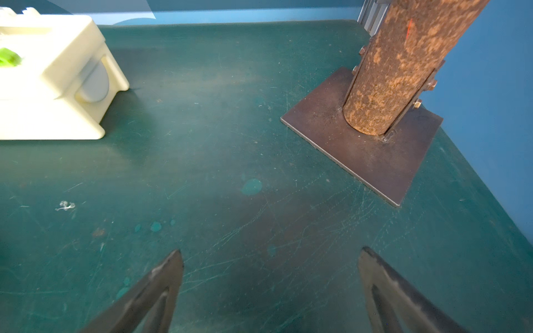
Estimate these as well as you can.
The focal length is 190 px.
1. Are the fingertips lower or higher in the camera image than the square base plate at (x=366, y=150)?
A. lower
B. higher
A
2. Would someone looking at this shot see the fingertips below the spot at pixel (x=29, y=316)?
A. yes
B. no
B
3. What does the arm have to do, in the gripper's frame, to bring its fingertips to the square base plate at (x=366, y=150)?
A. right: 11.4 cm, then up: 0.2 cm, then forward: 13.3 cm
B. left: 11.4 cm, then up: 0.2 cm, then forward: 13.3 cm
A
